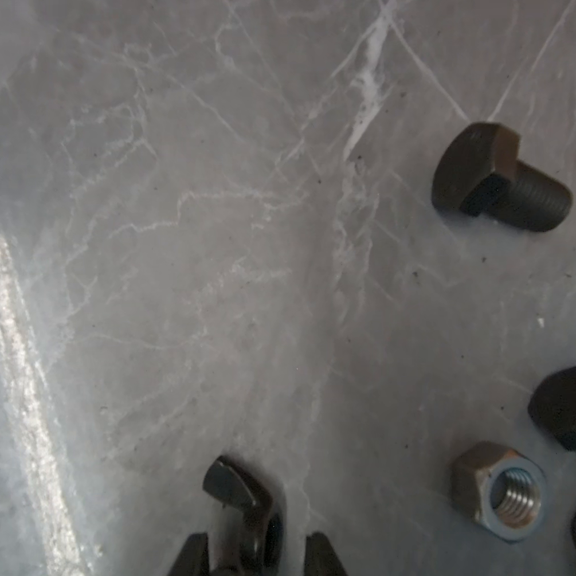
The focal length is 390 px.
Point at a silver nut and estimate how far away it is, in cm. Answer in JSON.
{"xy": [488, 485], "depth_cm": 11.4}
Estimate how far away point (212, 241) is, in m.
0.119
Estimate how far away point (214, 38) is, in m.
0.124
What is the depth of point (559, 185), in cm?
12.4
